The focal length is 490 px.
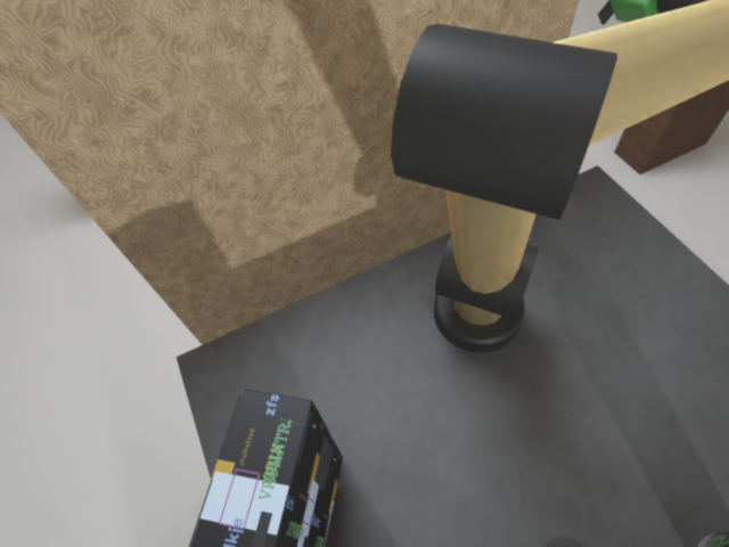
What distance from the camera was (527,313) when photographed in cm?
65.6

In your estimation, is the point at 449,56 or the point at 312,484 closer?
the point at 449,56

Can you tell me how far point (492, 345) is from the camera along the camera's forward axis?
613 mm

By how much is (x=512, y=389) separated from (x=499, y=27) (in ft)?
1.590

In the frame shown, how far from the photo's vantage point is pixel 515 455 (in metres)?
0.561

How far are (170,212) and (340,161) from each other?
0.250 metres

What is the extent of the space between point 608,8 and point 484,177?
0.565 metres

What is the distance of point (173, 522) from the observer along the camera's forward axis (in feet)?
3.933

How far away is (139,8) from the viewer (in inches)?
18.23

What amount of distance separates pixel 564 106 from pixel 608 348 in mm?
483

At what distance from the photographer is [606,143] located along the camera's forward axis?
5.765 feet

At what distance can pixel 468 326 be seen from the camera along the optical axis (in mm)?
615

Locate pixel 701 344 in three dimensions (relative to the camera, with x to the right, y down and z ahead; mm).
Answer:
(421, 89, 613)

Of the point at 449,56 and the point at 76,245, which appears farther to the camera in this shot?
the point at 76,245

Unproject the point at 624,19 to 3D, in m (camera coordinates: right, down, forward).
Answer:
(0.347, -0.337, 0.652)

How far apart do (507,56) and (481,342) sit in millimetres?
420

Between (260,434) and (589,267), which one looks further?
(589,267)

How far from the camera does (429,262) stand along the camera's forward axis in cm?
71.4

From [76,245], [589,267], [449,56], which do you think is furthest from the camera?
[76,245]

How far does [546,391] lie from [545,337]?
0.237ft

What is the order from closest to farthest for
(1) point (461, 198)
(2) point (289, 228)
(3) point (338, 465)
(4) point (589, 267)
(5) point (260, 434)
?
(1) point (461, 198), (5) point (260, 434), (3) point (338, 465), (4) point (589, 267), (2) point (289, 228)

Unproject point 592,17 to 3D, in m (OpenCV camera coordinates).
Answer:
(1.012, -1.133, 2.171)

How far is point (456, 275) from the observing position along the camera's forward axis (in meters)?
0.542
